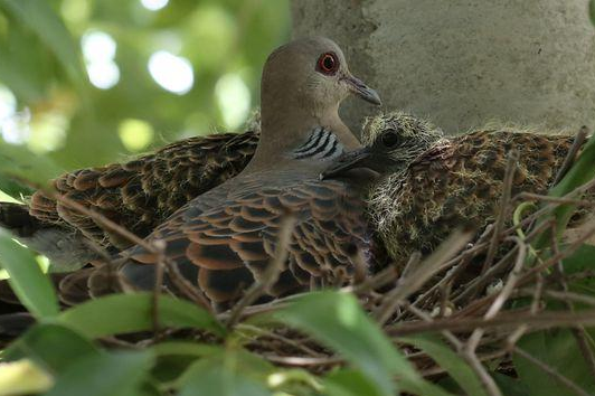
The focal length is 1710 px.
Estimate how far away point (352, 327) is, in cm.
45.3
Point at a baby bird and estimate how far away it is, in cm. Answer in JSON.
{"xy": [443, 178], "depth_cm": 71.0}
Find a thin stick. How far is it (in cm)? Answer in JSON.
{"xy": [502, 207], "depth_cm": 58.1}
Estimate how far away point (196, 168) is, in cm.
80.7
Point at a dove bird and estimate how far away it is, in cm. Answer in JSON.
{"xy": [262, 199], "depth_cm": 70.8}
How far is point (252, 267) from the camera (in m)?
0.641
